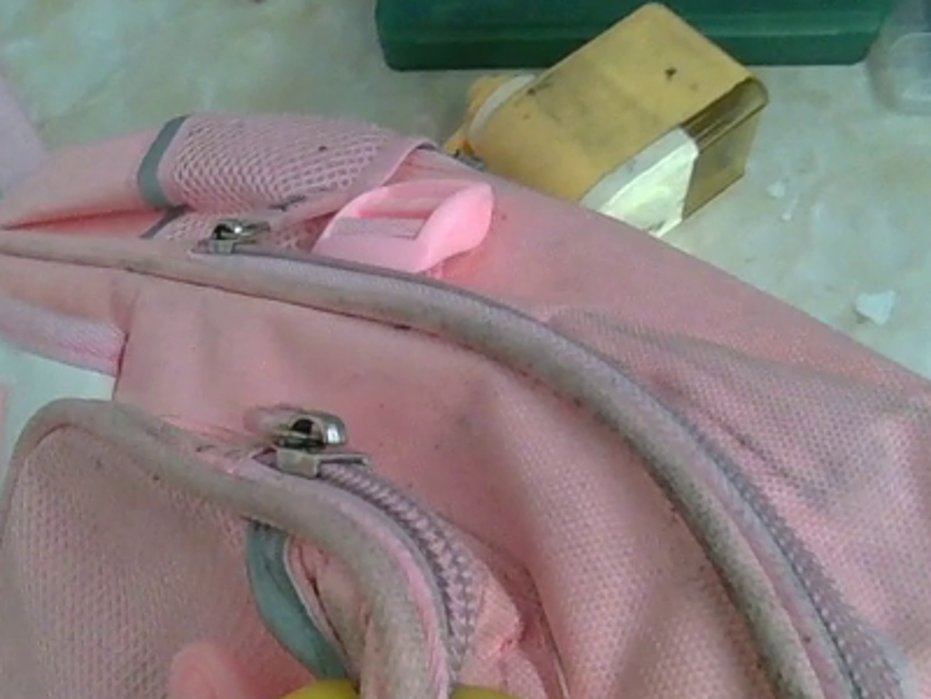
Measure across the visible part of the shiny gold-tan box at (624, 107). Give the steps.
Real size ≈ 7.9 cm
Opposite edges: (536, 72), (745, 156)
Size in pixels = √((745 − 536)² + (156 − 72)²) = 225 px
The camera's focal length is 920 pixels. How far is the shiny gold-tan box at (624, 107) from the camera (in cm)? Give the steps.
Distance = focal length × real size ÷ size in pixels = 920 × 7.9 ÷ 225 = 32.3 cm
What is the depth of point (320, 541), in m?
0.095
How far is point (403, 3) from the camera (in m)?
0.371
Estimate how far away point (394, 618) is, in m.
0.084
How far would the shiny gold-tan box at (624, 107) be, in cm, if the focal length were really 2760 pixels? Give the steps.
Distance = focal length × real size ÷ size in pixels = 2760 × 7.9 ÷ 225 = 96.9 cm
